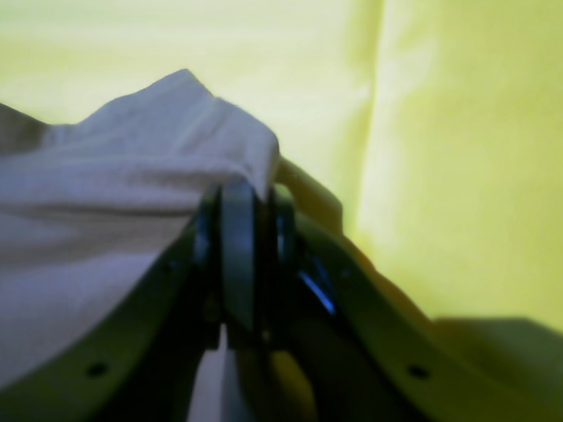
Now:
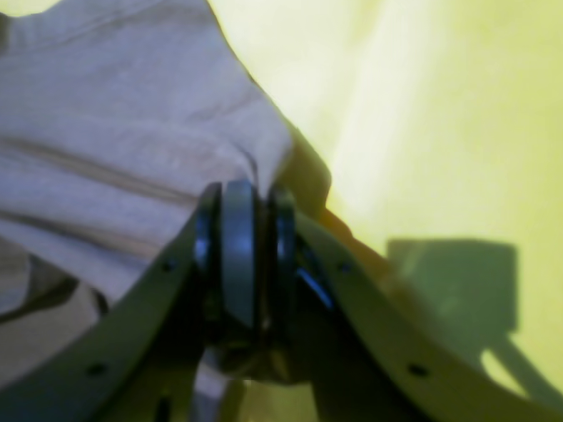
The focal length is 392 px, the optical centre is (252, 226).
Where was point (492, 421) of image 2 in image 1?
on the gripper
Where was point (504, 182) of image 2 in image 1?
out of view
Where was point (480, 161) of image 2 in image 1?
out of view
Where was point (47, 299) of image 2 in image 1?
out of view
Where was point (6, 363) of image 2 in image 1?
out of view
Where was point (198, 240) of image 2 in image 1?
on the gripper
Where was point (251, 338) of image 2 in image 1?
on the gripper
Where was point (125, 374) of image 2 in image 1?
on the gripper
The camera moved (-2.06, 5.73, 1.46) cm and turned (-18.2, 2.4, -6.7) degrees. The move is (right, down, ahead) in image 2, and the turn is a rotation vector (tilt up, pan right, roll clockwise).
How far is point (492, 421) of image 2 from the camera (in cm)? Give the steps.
Same point in image 1: it moves with the camera, so can't triangulate
Depth by eye ≈ 4.8 cm
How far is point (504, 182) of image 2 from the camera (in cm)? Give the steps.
Same point in image 1: out of view, so can't triangulate
Depth by eye ≈ 14.4 cm
